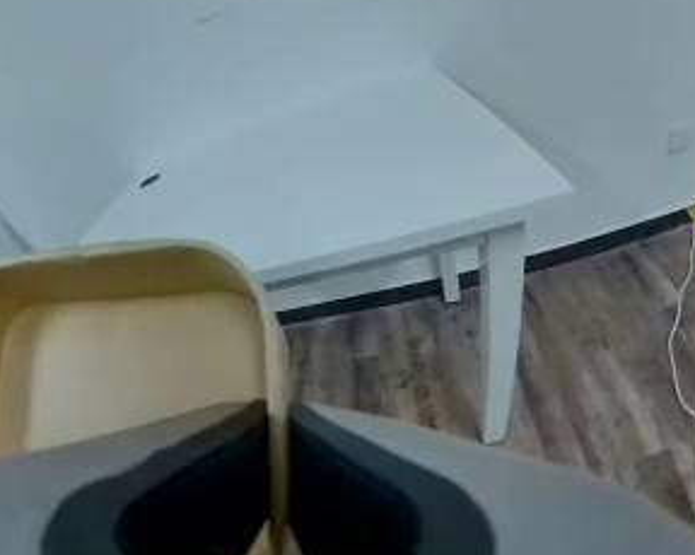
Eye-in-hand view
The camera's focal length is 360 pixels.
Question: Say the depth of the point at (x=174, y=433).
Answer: 81 millimeters

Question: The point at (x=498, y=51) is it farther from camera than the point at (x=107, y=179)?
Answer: nope

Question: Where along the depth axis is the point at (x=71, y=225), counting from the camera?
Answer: 1085 millimeters

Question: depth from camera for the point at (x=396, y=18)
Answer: 757 millimeters

